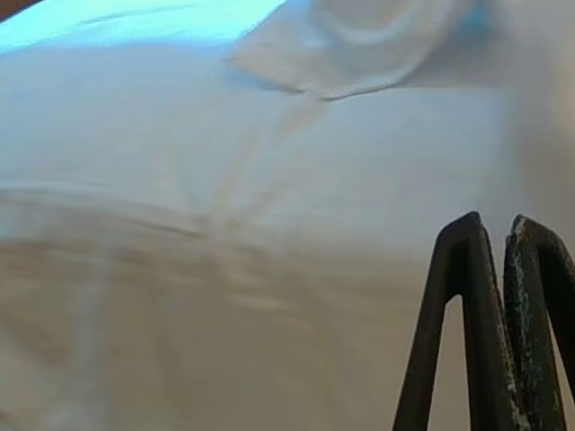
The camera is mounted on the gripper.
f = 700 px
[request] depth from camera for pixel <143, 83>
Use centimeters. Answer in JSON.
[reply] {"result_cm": 52.4}
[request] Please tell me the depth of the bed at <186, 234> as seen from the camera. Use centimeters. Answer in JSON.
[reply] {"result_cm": 44.0}
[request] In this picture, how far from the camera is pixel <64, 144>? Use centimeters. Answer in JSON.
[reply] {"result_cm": 49.7}
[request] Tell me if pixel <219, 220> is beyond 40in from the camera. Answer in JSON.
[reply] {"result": false}
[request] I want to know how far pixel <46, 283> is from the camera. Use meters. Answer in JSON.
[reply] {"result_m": 0.504}
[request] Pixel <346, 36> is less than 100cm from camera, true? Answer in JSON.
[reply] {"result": true}
